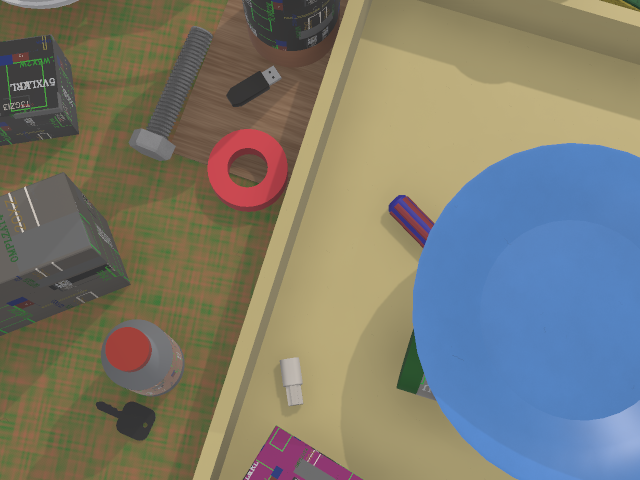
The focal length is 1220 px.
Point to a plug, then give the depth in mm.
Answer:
(292, 380), 932 mm

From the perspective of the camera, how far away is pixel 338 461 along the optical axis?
3.064 ft

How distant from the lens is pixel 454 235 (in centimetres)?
87.6

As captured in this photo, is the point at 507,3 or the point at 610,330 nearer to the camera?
the point at 610,330

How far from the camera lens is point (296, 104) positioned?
0.99 meters

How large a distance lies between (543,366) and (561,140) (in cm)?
20.1

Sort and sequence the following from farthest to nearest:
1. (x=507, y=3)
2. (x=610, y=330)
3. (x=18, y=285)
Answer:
(x=507, y=3) → (x=610, y=330) → (x=18, y=285)

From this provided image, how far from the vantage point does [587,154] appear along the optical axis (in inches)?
35.41

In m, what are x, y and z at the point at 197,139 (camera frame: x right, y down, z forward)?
(-0.099, -0.081, 0.985)

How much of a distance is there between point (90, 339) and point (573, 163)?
0.40 metres

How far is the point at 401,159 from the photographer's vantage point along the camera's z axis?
0.98 metres

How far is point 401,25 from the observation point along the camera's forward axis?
1.00 metres

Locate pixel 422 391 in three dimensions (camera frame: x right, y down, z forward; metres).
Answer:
(0.076, 0.112, 0.899)

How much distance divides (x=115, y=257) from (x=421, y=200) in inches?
9.64

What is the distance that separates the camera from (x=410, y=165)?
0.98 meters

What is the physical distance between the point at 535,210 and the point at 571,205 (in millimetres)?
28

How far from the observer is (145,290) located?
0.96 m

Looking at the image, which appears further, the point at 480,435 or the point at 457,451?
the point at 457,451
